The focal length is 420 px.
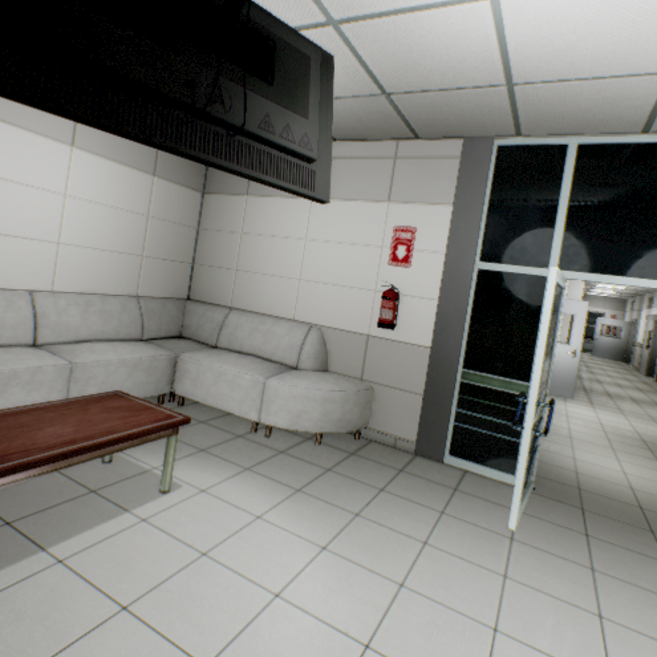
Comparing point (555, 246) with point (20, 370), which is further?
point (555, 246)

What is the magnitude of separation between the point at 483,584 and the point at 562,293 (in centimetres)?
253

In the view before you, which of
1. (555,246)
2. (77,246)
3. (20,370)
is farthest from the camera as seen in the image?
(77,246)

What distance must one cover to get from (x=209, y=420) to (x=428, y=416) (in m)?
2.29

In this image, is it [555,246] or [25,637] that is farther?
[555,246]

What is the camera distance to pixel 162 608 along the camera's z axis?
210cm

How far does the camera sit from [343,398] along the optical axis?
14.1 ft

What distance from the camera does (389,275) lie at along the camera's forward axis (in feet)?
15.2

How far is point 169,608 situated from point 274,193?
14.5 feet

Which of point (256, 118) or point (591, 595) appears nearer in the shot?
point (256, 118)

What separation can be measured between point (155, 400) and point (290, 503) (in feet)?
8.25

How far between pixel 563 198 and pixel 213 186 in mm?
4333

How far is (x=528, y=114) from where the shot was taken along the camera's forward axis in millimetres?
3453

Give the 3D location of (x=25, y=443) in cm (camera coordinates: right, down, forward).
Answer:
(-159, 60, 233)

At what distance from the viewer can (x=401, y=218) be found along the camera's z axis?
4.54 meters

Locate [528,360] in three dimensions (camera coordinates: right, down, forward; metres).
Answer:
(1.90, 0.29, 4.03)

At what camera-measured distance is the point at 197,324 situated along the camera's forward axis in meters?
5.56

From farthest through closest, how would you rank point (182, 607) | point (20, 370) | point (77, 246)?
point (77, 246)
point (20, 370)
point (182, 607)

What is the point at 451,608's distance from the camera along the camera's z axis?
237 cm

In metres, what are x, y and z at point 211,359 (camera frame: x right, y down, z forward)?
(-1.27, 0.32, 4.71)

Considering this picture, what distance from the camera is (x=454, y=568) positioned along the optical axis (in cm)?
271

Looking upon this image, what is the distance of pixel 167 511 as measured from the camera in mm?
2862

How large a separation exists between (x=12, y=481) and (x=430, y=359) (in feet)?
11.3
